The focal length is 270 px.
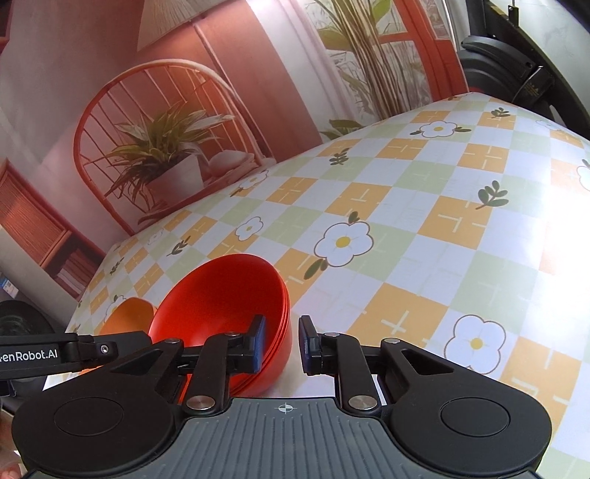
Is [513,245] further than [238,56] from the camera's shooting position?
No

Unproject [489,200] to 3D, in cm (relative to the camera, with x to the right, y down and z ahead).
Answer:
(18.8, -5.1, 19.5)

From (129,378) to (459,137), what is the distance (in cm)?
38.9

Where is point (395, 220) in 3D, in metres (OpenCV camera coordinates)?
(0.104, -0.034, 0.240)

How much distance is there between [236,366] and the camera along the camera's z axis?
8.7 cm

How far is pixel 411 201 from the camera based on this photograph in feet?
0.805

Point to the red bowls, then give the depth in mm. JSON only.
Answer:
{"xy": [225, 294], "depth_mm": 195}

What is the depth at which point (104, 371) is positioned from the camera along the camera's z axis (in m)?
0.062

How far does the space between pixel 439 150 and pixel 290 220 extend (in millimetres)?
205

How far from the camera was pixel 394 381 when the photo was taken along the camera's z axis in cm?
7.0

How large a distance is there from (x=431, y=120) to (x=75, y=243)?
87.6 cm

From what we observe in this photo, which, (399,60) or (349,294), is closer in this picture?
(349,294)

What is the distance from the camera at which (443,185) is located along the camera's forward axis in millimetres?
237

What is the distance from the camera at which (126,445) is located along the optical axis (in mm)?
38

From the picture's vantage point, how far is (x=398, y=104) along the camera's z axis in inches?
19.78

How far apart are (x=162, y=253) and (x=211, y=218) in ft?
0.341

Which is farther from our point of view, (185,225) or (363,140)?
(185,225)

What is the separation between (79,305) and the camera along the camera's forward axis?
0.492 m
